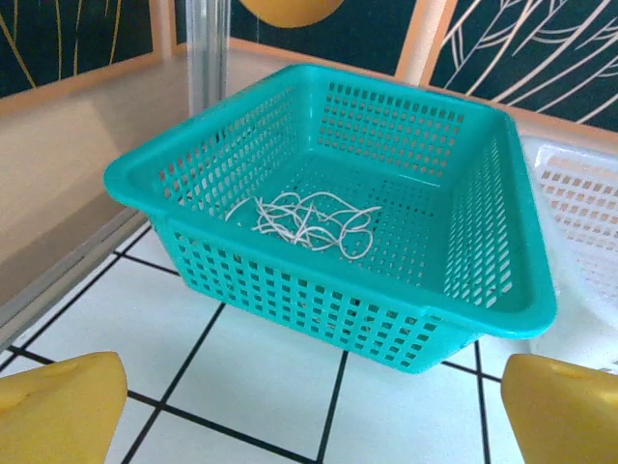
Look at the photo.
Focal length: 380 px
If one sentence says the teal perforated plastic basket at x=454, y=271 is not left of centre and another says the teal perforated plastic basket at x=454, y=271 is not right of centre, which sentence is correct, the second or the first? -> the first
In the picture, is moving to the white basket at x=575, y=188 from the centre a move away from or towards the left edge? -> away from
